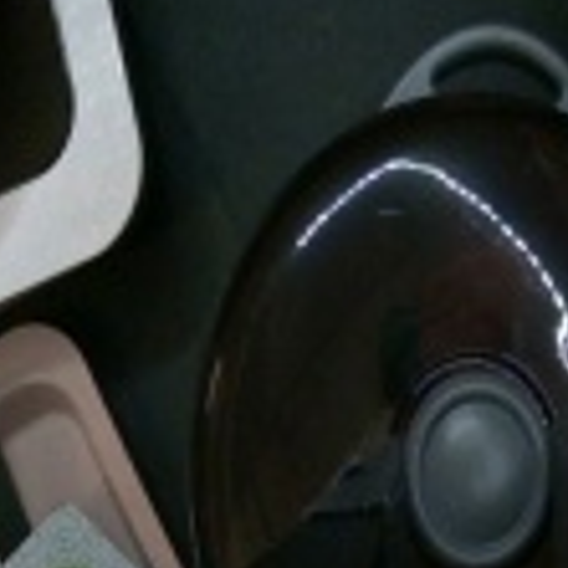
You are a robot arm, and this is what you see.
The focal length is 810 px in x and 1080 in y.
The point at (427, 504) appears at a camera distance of 11.6 cm.
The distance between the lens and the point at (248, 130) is 24.5 cm.
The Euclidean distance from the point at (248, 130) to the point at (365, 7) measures 4.4 cm.
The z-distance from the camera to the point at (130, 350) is 24.4 cm.
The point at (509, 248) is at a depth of 14.9 cm.
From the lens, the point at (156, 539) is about 22.7 cm away.
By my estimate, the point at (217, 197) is 24.5 cm from the camera.
